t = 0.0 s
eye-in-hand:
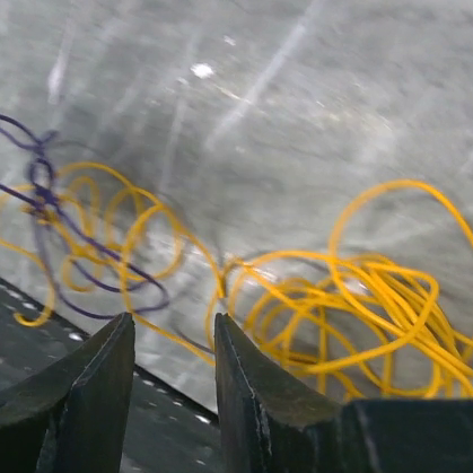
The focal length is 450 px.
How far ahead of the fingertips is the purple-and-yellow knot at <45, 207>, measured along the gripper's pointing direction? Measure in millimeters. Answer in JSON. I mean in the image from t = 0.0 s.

{"estimate_mm": 94}

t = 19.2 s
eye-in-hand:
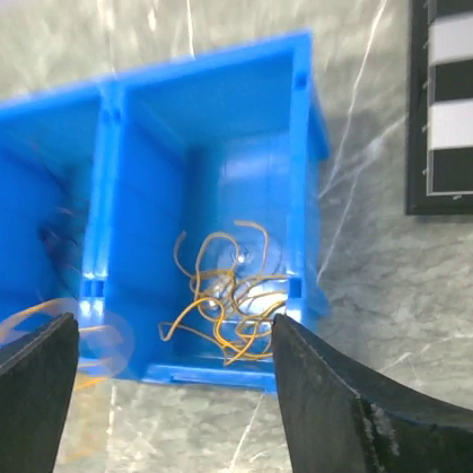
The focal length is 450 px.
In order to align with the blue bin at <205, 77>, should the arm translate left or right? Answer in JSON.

{"estimate": "right"}

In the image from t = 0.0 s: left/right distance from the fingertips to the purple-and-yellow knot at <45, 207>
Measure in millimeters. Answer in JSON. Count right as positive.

{"right_mm": -72}

